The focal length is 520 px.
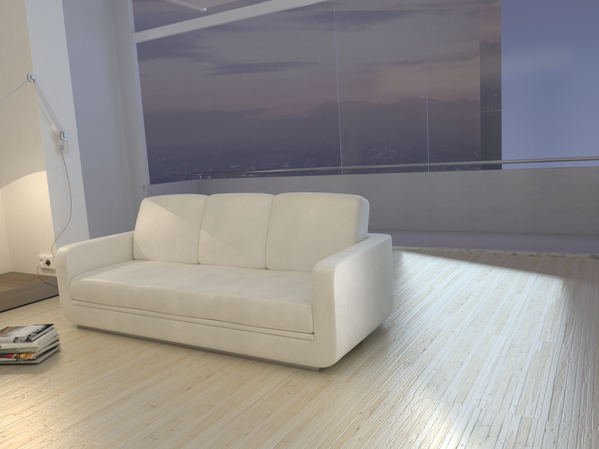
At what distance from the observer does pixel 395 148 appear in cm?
552

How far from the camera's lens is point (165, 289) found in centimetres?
308

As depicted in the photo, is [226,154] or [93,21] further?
[226,154]

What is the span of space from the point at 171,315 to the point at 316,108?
28.3 ft

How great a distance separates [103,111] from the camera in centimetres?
716

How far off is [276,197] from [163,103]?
7923 millimetres

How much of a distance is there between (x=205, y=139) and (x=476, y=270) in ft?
24.5

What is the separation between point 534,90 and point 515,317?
2479 mm

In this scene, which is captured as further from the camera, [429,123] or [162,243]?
[429,123]

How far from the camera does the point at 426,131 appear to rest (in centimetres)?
533

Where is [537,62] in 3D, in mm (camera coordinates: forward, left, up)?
(4726, -2172, 1474)

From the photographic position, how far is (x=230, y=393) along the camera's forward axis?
2464 mm

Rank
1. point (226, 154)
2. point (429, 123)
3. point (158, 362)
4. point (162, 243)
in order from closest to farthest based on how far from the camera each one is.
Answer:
1. point (158, 362)
2. point (162, 243)
3. point (429, 123)
4. point (226, 154)

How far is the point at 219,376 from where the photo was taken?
8.76 feet

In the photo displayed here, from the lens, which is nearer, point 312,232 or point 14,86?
point 312,232

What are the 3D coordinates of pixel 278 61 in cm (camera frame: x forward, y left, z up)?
(1083, 45, 341)

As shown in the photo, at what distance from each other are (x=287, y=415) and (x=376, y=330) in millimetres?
1124

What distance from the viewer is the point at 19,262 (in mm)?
4799

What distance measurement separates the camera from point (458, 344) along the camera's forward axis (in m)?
2.90

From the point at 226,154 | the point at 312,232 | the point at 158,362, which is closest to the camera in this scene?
the point at 158,362

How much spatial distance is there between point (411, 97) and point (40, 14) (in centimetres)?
350

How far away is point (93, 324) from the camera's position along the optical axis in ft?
11.4

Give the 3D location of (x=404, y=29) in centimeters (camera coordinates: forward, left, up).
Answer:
(529, -107, 199)
